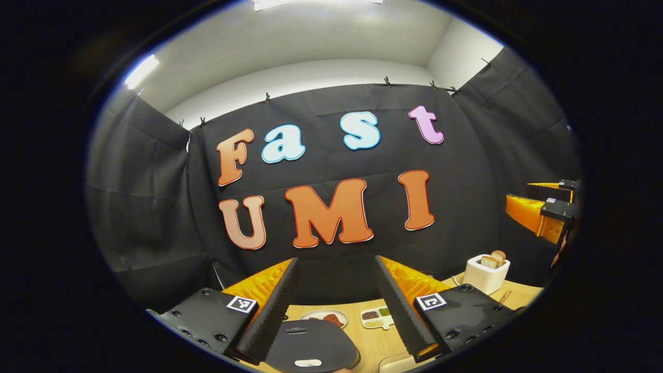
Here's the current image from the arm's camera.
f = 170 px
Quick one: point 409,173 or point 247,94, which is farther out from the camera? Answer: point 247,94
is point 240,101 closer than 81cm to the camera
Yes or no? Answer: no
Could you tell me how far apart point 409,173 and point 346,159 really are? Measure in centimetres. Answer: 29.2cm
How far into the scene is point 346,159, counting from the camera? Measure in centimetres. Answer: 71.7cm
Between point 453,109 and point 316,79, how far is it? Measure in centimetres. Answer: 114.2cm
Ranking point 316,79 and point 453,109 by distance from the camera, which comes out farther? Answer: point 316,79
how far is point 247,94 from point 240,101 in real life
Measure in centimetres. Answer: 10.3cm
